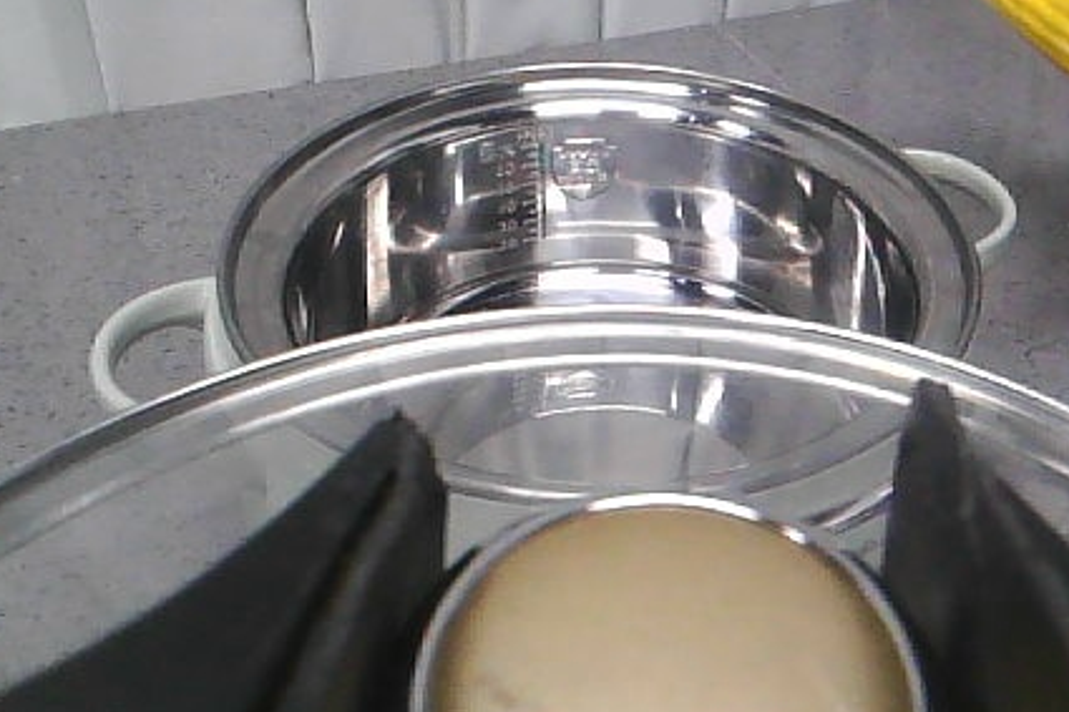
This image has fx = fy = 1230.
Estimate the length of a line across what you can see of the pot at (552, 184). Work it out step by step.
Actual span ~ 26.6 cm
Edges: (224, 244), (1004, 191)
Apparent span = sqrt((1004 - 224)**2 + (244 - 191)**2) = 782 px
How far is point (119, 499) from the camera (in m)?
0.162
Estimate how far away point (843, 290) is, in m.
0.445
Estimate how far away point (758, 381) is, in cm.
18.9
